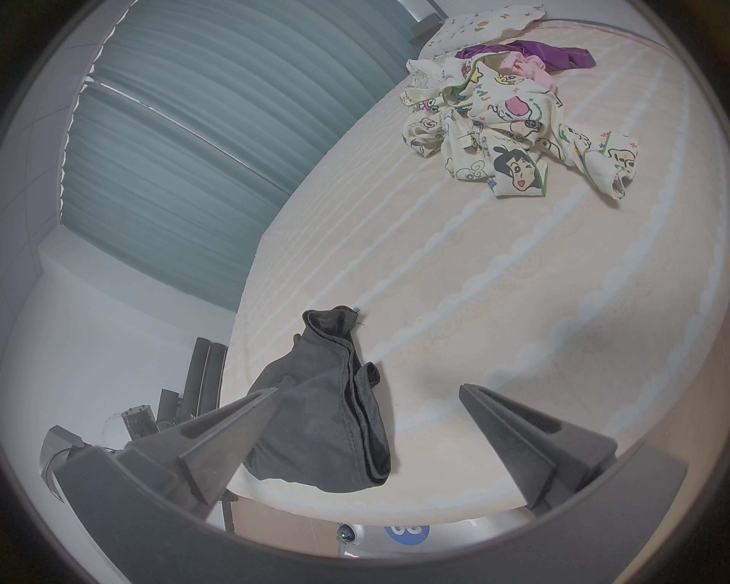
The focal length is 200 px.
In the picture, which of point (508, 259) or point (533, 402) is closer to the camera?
point (533, 402)

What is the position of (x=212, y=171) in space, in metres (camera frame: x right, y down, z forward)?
(-1.181, -0.938, 1.143)

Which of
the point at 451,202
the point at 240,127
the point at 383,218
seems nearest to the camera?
the point at 451,202

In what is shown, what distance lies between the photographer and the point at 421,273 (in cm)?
20.9

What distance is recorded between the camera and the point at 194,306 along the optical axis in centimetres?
180.6

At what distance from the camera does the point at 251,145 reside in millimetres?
1107

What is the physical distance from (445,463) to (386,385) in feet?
0.29

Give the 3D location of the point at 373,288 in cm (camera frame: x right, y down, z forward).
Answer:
(1.2, -0.5, 25.4)

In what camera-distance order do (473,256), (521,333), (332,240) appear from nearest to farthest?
(521,333) → (473,256) → (332,240)

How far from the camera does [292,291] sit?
1.444 ft

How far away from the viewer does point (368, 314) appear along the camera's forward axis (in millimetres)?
239

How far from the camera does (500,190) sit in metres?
0.16

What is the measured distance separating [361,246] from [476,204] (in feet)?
0.60

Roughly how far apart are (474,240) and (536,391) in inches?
5.62

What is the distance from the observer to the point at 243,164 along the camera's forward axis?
3.887ft

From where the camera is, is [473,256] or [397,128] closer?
[473,256]

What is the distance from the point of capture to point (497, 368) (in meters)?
0.12

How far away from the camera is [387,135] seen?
1.505 ft

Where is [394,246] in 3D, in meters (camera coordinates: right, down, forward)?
(0.040, -0.061, 0.259)

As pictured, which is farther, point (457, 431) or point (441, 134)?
point (441, 134)

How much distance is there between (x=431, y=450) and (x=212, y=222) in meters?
2.05

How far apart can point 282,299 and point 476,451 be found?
0.47 metres

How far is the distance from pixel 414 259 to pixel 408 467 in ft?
0.68
